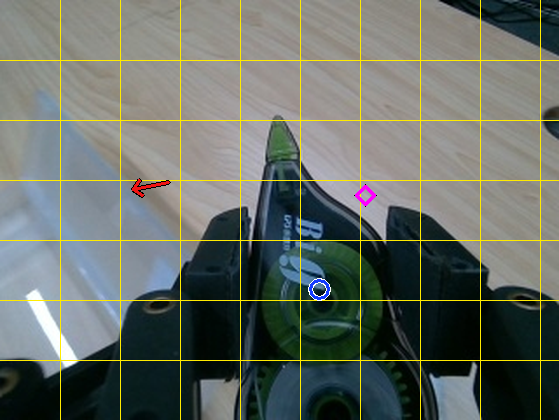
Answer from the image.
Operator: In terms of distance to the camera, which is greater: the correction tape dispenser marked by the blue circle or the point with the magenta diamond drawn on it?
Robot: The point with the magenta diamond drawn on it is the more distant one.
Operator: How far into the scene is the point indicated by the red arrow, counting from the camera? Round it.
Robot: Approximately 0.29 meters.
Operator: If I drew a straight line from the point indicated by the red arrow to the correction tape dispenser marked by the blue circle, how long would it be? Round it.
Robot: roughly 0.24 meters
